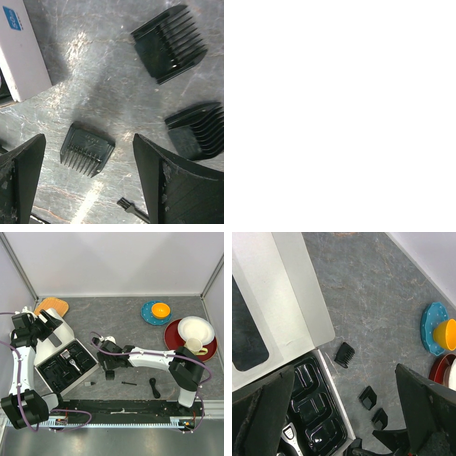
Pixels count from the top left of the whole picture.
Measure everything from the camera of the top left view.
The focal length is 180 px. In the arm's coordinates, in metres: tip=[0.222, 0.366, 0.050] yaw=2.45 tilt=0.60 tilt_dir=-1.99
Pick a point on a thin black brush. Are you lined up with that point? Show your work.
Thin black brush: pixel (130, 208)
Going straight down, the gripper lands at: (96, 122)
Gap right in the picture ≈ 0.039 m
Gap up in the picture ≈ -0.104 m
Picture right, in the arm's axes = (cos(yaw), sin(yaw)) = (cos(2.45), sin(2.45)) = (-0.770, 0.638)
Picture up, in the arm's axes = (-sin(yaw), cos(yaw)) = (-0.638, -0.770)
Move = gap right * picture right + gap up * picture up = 0.039 * (-0.770, 0.638) + (-0.104) * (-0.638, -0.770) = (0.036, 0.105) m
Target = tip + move = (0.222, 0.366) + (0.036, 0.105) = (0.258, 0.471) m
Length of the move = sqrt(0.036^2 + 0.105^2) = 0.111 m
Lined up (within 0.02 m)? 0.111 >= 0.02, so no
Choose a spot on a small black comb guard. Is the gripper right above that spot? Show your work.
Small black comb guard: pixel (88, 148)
Going straight down, the gripper lands at: (96, 122)
Gap right in the picture ≈ -0.007 m
Gap up in the picture ≈ -0.026 m
Picture right, in the arm's axes = (cos(yaw), sin(yaw)) = (cos(2.45), sin(2.45)) = (-0.770, 0.638)
Picture up, in the arm's axes = (-sin(yaw), cos(yaw)) = (-0.638, -0.770)
Move = gap right * picture right + gap up * picture up = -0.007 * (-0.770, 0.638) + (-0.026) * (-0.638, -0.770) = (0.022, 0.016) m
Target = tip + move = (0.222, 0.366) + (0.022, 0.016) = (0.244, 0.382) m
Length of the move = sqrt(0.022^2 + 0.016^2) = 0.027 m
Lined up (within 0.02 m)? 0.027 >= 0.02, so no
